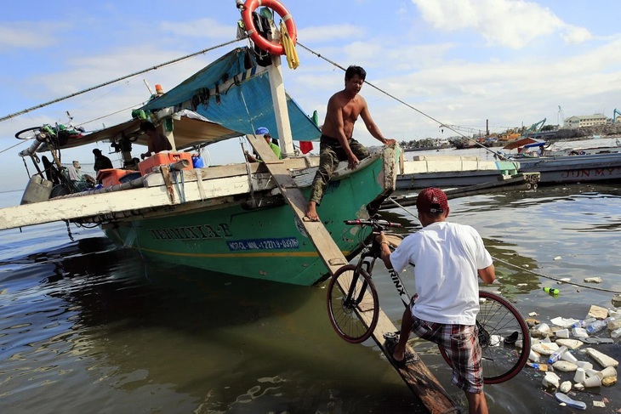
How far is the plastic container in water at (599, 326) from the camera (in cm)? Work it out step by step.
Edge pixels: (587, 332), (613, 319)
True size ≈ 33.4 cm
Size in pixels = √((613 − 587)² + (332 − 319)²) = 29 px
Focal length ≈ 350 px
Depth = focal length × true size / size in pixels = 350 × 33.4 / 29 = 403.1 cm
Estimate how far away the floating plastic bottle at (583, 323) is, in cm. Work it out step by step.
Edge pixels: (573, 326), (597, 319)
True size ≈ 29.3 cm
Size in pixels = √((597 − 573)² + (326 − 319)²) = 25 px
Depth = focal length × true size / size in pixels = 350 × 29.3 / 25 = 410.2 cm
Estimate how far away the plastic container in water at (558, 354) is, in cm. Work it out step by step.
Edge pixels: (548, 362), (566, 347)
True size ≈ 23.9 cm
Size in pixels = √((566 − 548)² + (362 − 347)²) = 23 px
Depth = focal length × true size / size in pixels = 350 × 23.9 / 23 = 363.7 cm
